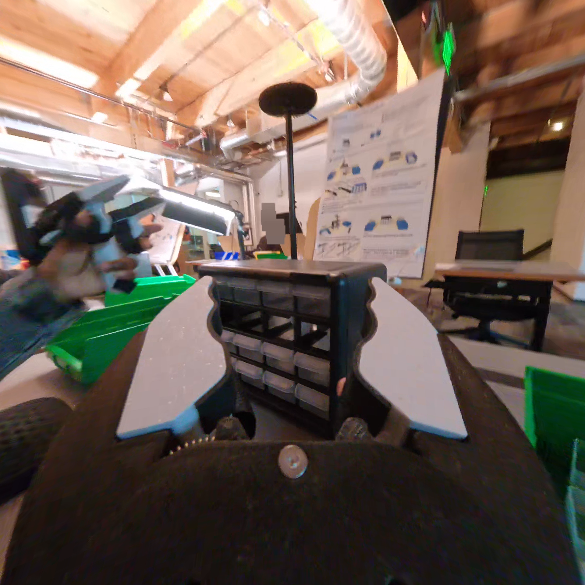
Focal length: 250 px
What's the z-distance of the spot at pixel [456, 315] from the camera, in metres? Approximately 1.927 metres.
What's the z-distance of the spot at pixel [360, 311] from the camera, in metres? Approximately 0.305 metres.
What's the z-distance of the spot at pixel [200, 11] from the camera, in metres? Approximately 2.274 metres.
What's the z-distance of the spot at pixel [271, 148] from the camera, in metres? Approximately 4.470 metres.
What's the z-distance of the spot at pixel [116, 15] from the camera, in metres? Approximately 2.719 metres.
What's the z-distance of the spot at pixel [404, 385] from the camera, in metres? Approximately 0.070 metres.
